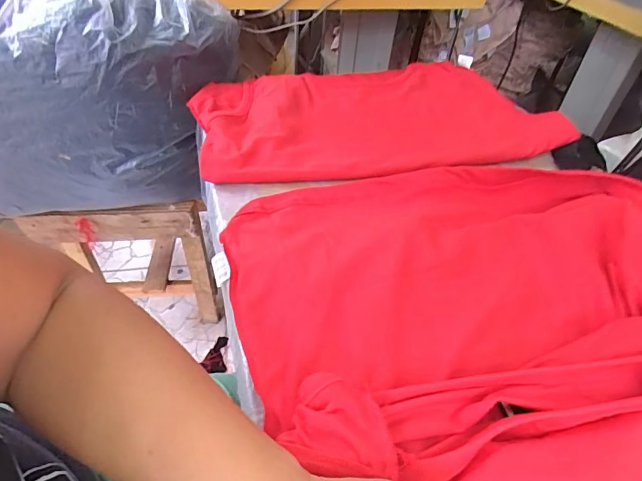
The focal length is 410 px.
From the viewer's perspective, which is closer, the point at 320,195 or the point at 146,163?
the point at 320,195

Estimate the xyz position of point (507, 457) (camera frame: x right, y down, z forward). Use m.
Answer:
(0.115, 0.134, 0.254)

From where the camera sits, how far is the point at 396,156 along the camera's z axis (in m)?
0.537

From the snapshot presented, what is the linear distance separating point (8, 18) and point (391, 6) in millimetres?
577

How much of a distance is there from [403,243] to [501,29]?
99.3cm

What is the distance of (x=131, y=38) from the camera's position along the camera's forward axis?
0.568 metres

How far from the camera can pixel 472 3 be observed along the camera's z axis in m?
0.751

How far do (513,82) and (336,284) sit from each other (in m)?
1.296

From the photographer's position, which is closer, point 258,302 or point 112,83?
point 258,302

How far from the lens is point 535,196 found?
1.474ft

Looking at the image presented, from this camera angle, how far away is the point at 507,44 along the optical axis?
3.879ft

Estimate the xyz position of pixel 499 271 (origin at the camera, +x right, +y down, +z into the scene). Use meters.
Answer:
(0.167, 0.029, 0.386)

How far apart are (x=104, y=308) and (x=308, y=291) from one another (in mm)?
155

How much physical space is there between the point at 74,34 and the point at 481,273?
57.5 centimetres

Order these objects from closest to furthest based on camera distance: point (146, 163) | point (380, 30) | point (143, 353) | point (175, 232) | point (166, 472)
point (166, 472)
point (143, 353)
point (146, 163)
point (175, 232)
point (380, 30)

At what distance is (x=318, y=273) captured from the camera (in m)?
0.355

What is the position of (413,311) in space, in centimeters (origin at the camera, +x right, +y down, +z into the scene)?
(7.7, 5.9, 34.3)

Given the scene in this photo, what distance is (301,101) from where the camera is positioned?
614 mm

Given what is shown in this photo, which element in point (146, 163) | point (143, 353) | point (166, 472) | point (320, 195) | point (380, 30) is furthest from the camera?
point (380, 30)

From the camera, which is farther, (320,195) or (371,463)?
(320,195)

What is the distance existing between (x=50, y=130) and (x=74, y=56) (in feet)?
0.373

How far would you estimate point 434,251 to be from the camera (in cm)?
38.8

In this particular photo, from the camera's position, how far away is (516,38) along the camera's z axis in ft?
3.727
